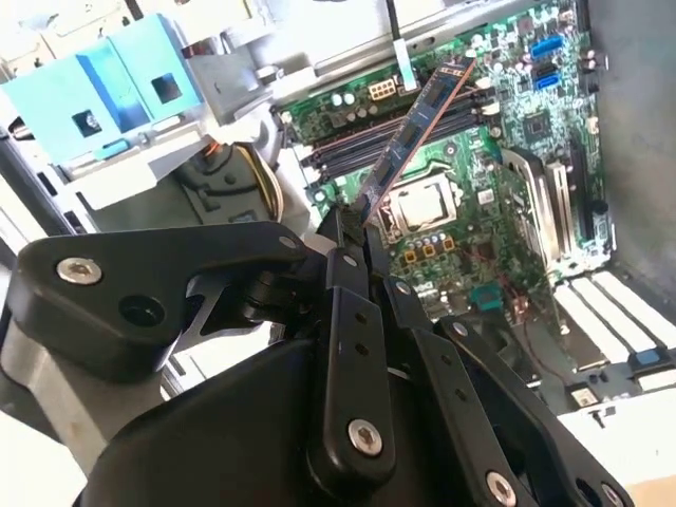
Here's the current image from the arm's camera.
**Which one is deeper in the image, the spot at (550, 296) or the spot at (557, 437)?**
The spot at (550, 296).

**Which one is deeper in the image, the spot at (331, 177) or the spot at (24, 133)?**
The spot at (331, 177).

**Which one is deeper in the image, the spot at (445, 473) or the spot at (573, 55)?**
The spot at (573, 55).

**Camera-to-spot at (613, 345) range? In inches, please.**
~12.7 inches.

